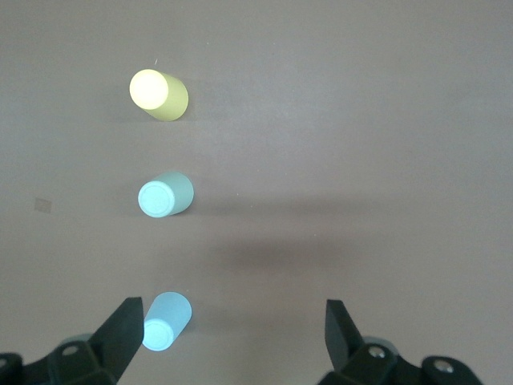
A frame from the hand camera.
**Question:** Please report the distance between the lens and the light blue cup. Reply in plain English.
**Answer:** The z-distance from the camera to the light blue cup is 19.6 inches.

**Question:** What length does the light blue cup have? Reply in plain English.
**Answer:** A ruler laid along the light blue cup would read about 4.1 inches.

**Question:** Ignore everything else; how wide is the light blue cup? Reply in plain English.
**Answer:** The real-world width of the light blue cup is close to 2.6 inches.

